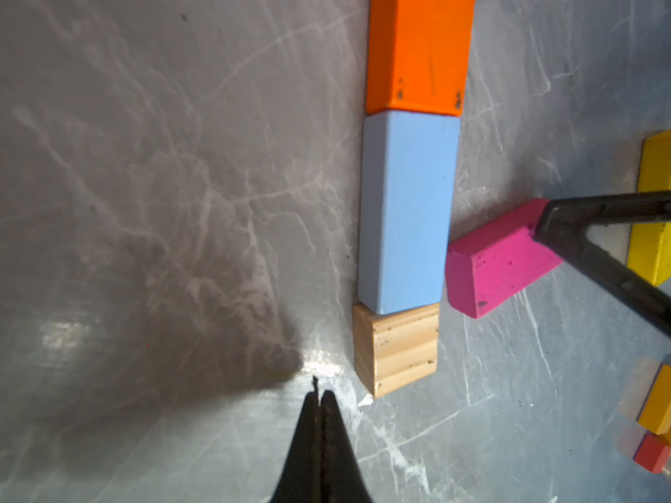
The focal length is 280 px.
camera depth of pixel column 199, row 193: 8 centimeters.
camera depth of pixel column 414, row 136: 9 centimeters.
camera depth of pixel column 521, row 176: 14 centimeters.
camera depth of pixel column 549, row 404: 20 centimeters.
